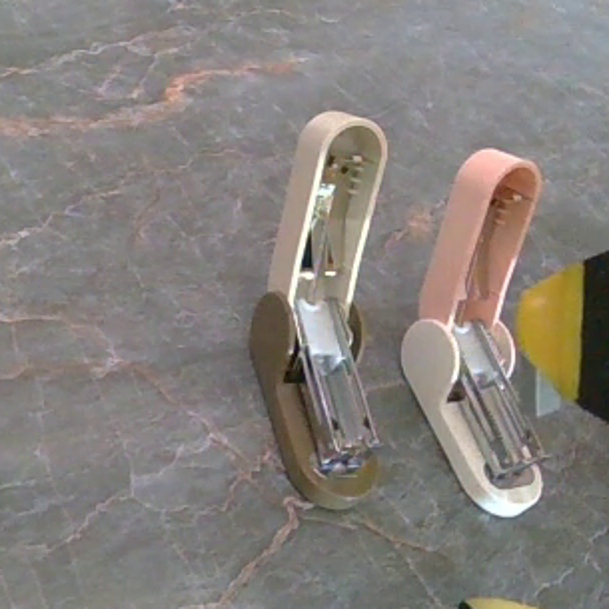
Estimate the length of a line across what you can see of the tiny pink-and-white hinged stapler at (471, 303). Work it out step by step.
Physical span ≈ 10.6 cm
Edges: (471, 156), (473, 500)
Apparent span = √((473 - 471)² + (500 - 156)²) = 344 px
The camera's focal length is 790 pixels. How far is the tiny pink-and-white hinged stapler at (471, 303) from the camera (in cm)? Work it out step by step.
Distance from the camera = focal length × physical span / apparent span = 790 × 10.6 / 344 = 24.3 cm
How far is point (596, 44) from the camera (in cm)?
50.2
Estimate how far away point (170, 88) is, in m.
0.32
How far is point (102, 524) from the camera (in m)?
0.20
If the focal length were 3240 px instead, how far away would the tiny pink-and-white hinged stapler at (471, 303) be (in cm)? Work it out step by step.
Distance from the camera = focal length × physical span / apparent span = 3240 × 10.6 / 344 = 99.8 cm
